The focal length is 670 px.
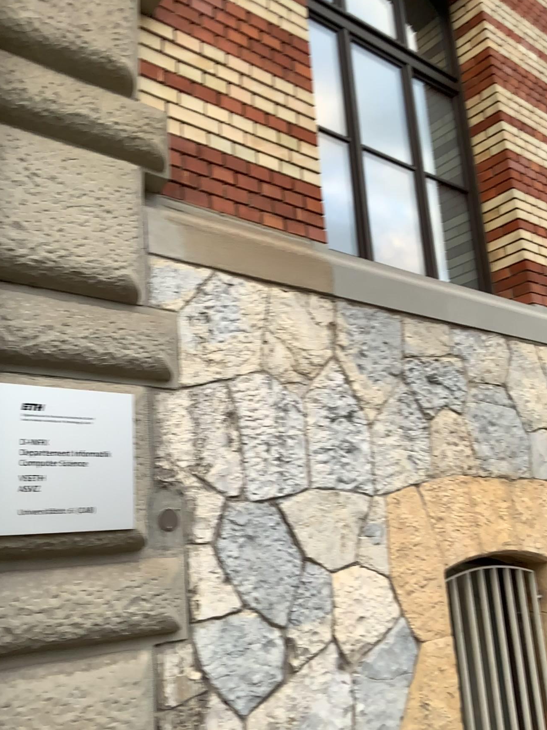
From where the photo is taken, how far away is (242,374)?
246cm

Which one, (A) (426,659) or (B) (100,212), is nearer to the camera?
(B) (100,212)

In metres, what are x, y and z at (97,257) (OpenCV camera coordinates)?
(-0.55, -0.34, 2.10)

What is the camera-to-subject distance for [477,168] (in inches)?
176

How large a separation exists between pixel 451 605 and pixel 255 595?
3.83 feet

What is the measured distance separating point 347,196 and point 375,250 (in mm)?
461

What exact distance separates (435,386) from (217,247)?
1.31 m

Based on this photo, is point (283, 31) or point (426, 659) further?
point (283, 31)

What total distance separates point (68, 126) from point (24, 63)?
23cm

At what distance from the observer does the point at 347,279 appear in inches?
115

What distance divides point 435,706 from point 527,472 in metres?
1.34

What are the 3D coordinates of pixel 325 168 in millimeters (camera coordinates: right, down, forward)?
(258, -981, 3364)

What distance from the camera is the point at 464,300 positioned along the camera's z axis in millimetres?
3494

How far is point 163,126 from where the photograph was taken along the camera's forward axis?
8.06ft

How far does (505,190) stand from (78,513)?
3.59 metres

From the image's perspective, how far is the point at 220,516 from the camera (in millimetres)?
2252

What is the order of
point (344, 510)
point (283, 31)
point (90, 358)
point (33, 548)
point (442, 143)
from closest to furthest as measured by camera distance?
point (33, 548) → point (90, 358) → point (344, 510) → point (283, 31) → point (442, 143)

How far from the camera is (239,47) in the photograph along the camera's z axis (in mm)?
3039

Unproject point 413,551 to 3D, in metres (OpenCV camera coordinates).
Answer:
(0.59, 0.78, 2.82)

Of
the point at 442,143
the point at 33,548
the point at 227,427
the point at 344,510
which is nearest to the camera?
the point at 33,548

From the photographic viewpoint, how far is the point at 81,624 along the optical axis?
179cm

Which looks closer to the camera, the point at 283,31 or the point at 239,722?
the point at 239,722

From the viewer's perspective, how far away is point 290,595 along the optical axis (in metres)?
2.35
